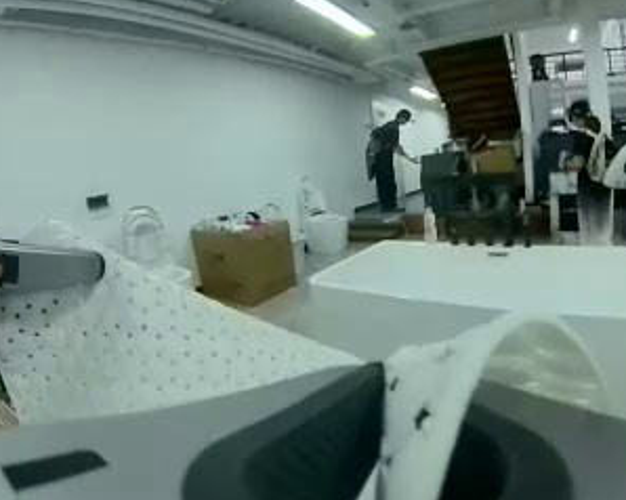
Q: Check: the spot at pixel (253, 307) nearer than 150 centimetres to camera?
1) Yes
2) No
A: 2
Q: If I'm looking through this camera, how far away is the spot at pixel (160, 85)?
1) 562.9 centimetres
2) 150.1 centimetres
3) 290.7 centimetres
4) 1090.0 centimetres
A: 3
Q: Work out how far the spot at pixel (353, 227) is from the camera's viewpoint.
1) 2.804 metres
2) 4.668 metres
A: 2
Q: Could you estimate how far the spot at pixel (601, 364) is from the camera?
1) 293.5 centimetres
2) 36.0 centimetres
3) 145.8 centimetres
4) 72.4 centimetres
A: 4
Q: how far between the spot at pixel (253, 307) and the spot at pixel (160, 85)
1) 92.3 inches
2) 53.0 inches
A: 1
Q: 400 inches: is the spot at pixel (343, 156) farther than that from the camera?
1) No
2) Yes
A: 1
